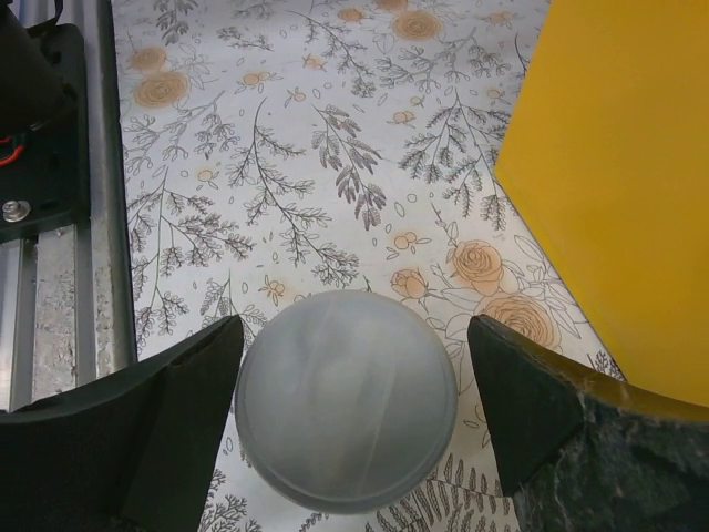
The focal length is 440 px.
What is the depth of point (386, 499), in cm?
12.0
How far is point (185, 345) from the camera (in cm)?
11.4
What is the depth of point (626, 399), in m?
0.077
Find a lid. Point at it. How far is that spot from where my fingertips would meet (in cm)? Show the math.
Where the fingertips would meet: at (356, 325), depth ≈ 14.9 cm
Lid: at (346, 412), depth ≈ 12.7 cm
Forward = object depth - fingertip depth = 12.7 - 14.9 = -2.2 cm
Right of the fingertips ≈ -0.3 cm
Down from the fingertips ≈ 2.3 cm
Total distance = sqrt(forward^2 + right^2 + down^2) = sqrt((-2.2)^2 + (-0.3)^2 + 2.3^2) = 3.2 cm
